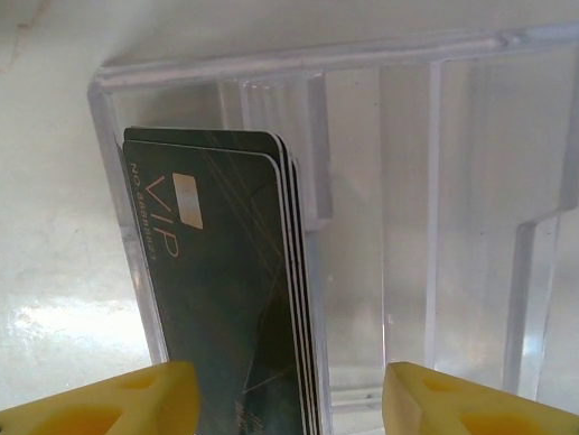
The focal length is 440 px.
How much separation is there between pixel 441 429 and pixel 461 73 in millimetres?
83

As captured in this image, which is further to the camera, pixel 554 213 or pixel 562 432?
pixel 554 213

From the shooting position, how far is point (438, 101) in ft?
0.366

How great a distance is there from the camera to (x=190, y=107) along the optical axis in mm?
111

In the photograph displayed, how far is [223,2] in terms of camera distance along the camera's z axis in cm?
10.3

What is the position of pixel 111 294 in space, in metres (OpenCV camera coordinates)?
(-0.052, 0.022, 0.127)

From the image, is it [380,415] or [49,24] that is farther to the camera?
[380,415]

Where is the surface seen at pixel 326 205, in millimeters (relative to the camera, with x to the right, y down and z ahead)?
(10, -3, 119)

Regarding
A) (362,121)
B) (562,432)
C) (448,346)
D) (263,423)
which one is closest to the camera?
(562,432)

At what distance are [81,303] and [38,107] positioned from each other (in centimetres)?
5.6

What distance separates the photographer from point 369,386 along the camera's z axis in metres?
0.139

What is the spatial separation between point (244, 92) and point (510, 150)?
0.071 metres

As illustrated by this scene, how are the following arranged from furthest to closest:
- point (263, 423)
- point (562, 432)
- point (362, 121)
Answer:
point (362, 121) > point (263, 423) > point (562, 432)

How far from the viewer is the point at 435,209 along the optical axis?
121 mm

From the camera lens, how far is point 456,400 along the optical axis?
0.238 ft

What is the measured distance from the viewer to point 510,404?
71 millimetres

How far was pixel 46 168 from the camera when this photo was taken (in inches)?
4.50

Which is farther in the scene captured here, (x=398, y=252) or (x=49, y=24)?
(x=398, y=252)

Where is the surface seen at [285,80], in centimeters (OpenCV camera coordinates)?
(-0.1, -3.4, 10.9)

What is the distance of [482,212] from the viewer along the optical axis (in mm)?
121

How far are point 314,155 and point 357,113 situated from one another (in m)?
0.015

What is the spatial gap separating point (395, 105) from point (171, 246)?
0.212 feet

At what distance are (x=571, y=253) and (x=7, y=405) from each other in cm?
18.0
